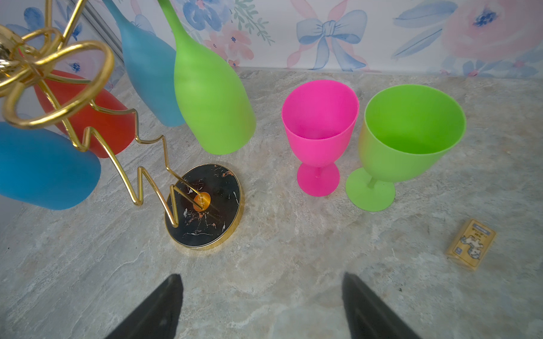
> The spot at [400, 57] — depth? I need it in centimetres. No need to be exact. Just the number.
44
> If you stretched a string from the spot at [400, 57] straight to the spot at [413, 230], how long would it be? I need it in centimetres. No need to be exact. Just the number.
34
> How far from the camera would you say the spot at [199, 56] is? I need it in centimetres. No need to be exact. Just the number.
18
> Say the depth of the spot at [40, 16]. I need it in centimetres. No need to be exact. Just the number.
50
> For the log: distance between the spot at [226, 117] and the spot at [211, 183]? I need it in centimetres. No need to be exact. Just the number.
20
